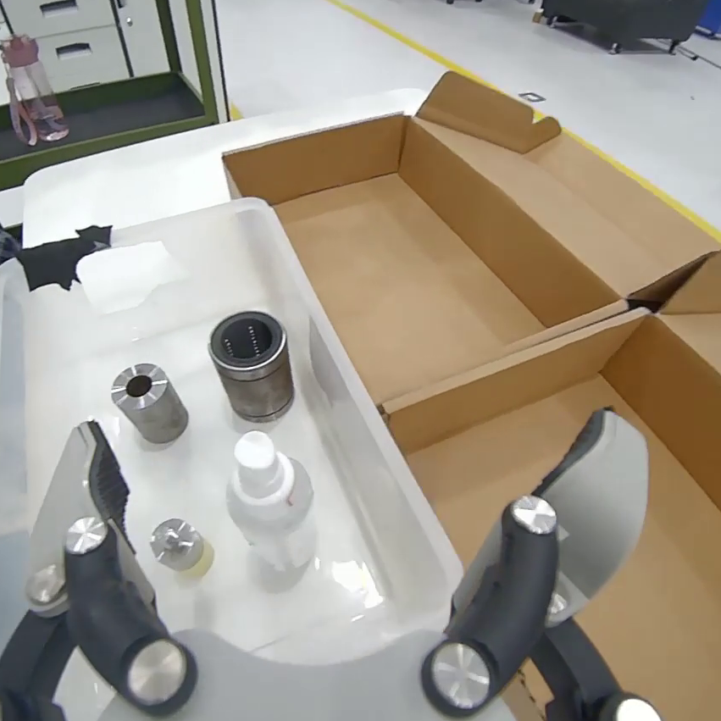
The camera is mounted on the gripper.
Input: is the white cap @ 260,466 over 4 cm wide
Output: No.
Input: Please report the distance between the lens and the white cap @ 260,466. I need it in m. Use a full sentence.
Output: The camera sees the white cap @ 260,466 at a depth of 0.147 m.
